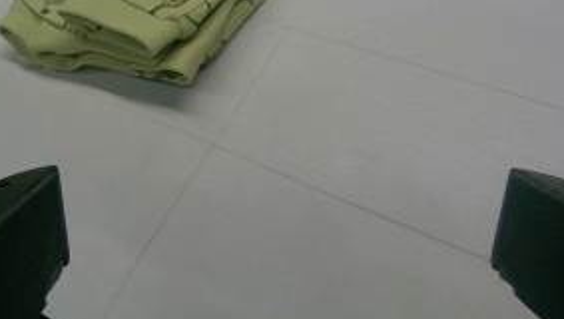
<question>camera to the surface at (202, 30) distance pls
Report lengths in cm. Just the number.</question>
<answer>22.7</answer>
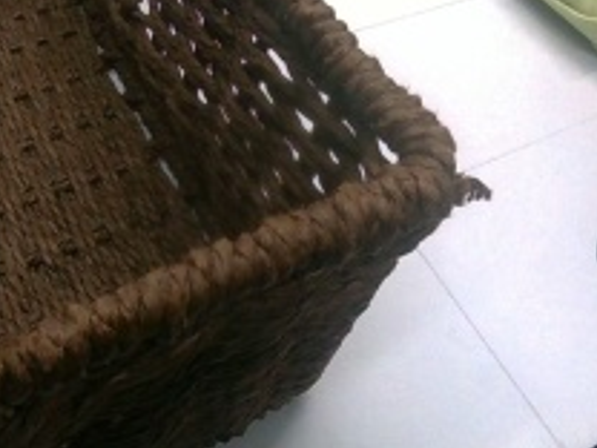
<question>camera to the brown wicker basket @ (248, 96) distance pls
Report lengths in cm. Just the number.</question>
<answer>15.8</answer>
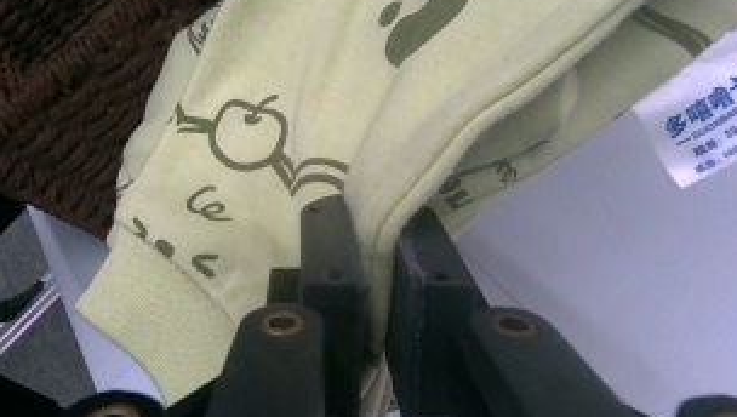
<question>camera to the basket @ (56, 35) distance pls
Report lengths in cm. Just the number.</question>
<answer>44.0</answer>
